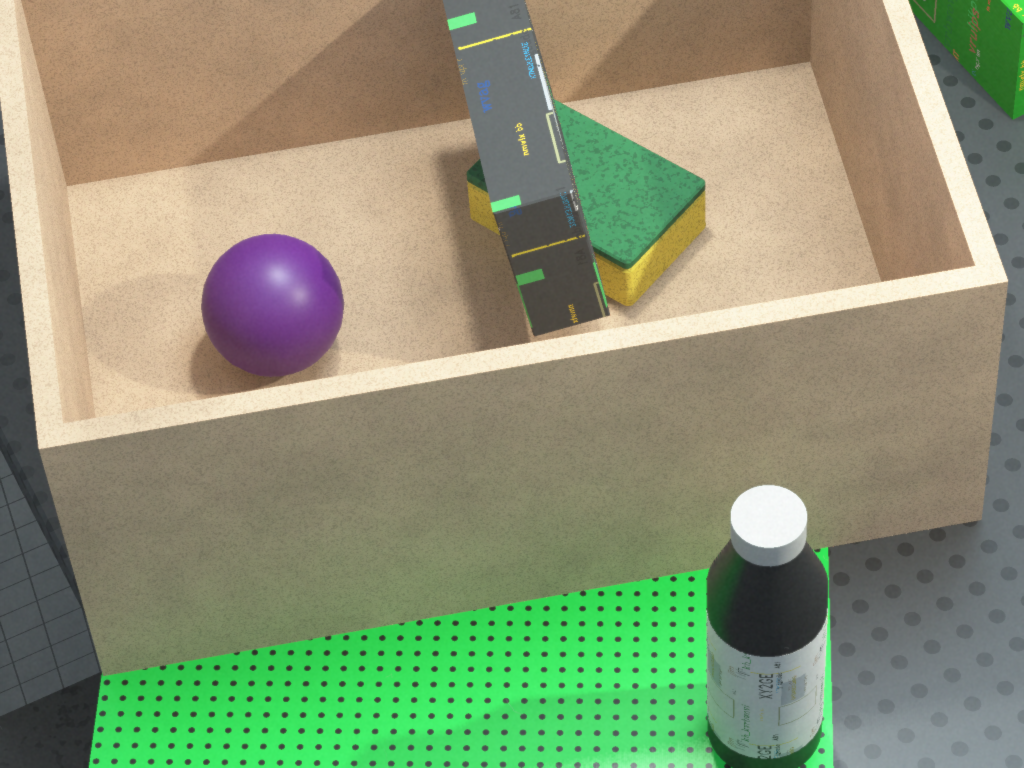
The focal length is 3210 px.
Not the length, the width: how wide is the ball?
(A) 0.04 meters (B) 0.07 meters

B

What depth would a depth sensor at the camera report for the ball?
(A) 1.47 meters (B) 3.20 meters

A

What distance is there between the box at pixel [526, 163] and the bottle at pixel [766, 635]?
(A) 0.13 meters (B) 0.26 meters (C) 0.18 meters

B

